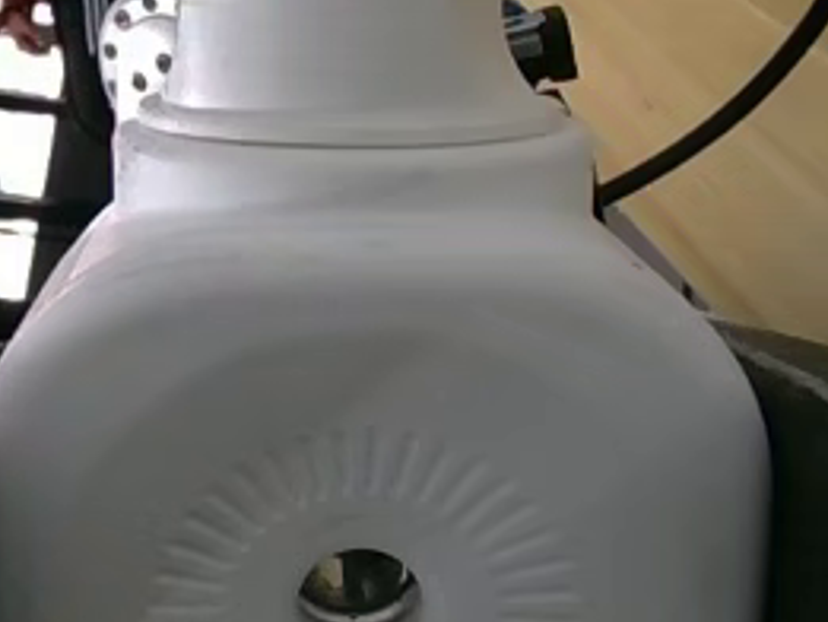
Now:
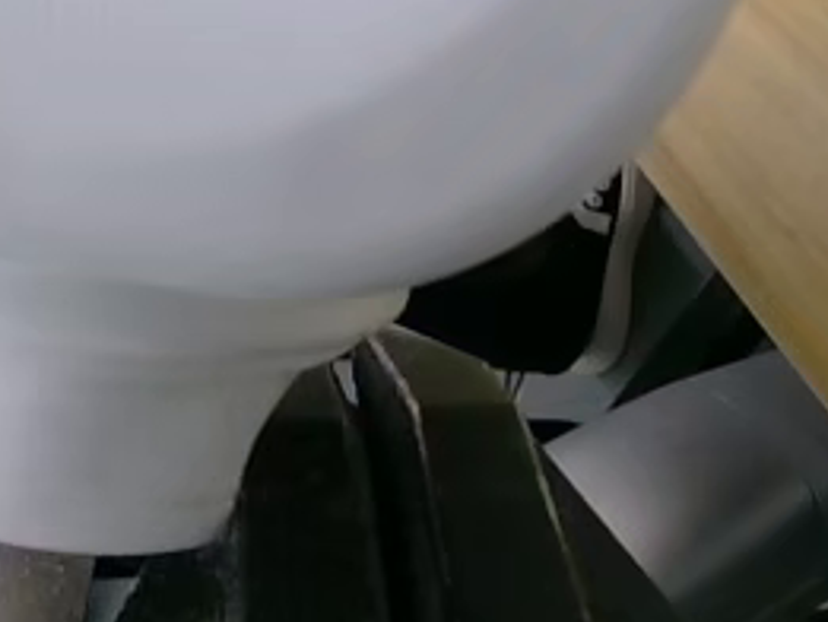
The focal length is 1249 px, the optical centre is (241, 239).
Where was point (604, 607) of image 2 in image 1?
on the gripper
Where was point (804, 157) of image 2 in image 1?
out of view
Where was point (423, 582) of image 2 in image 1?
on the gripper
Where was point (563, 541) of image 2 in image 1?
on the gripper
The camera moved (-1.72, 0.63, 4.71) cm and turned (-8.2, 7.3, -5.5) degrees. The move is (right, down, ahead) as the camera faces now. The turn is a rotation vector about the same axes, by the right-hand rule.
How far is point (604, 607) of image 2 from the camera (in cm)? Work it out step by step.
Match in image 1: it moves with the camera, so can't triangulate
Estimated depth ~ 6.5 cm
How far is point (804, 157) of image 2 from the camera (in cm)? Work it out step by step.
Match in image 1: out of view, so can't triangulate
Estimated depth ~ 35.5 cm
